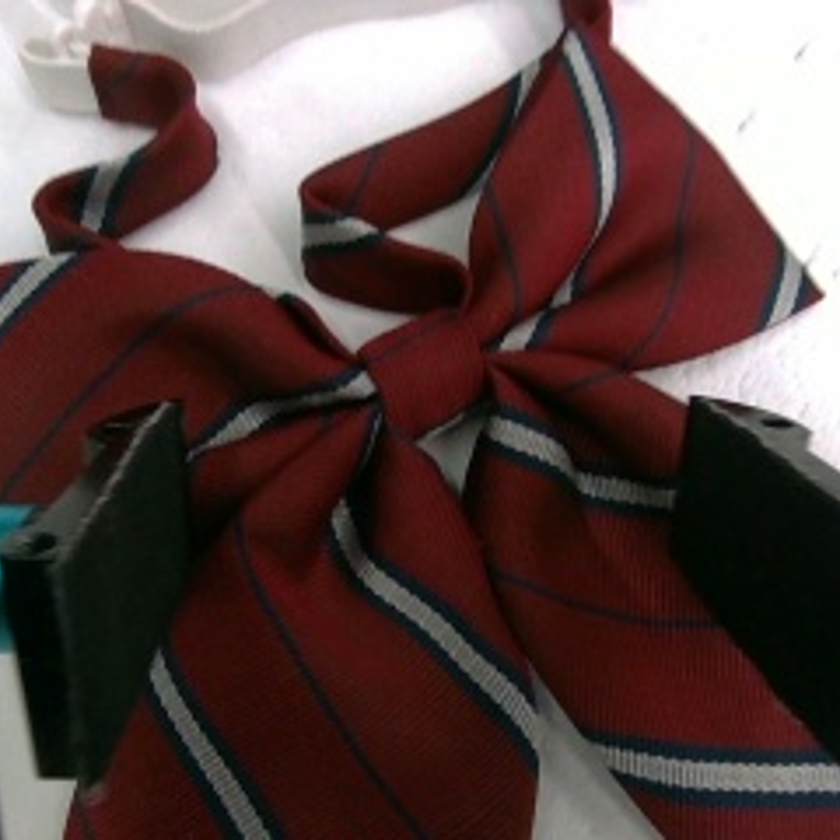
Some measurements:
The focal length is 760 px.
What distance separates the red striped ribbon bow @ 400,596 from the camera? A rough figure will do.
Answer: about 0.09 metres
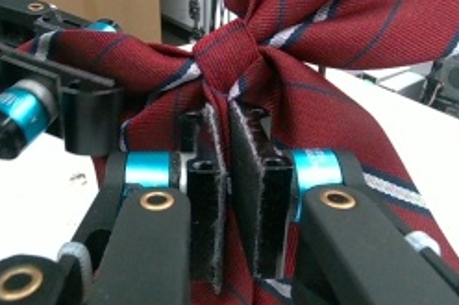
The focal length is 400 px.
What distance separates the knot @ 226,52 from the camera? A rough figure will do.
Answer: about 0.10 metres
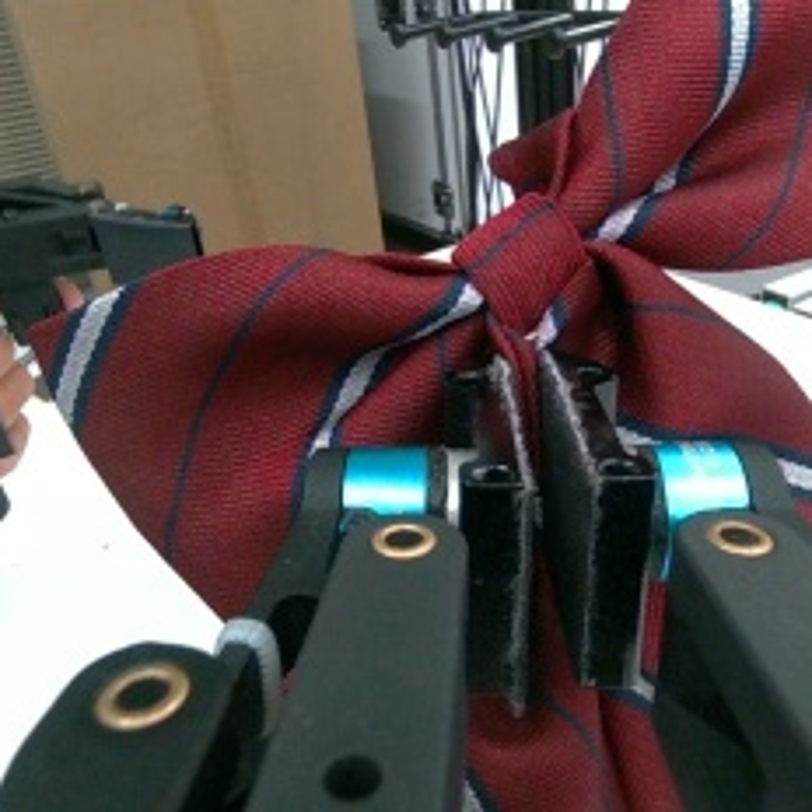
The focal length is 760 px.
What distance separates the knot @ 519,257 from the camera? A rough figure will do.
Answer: about 0.10 metres
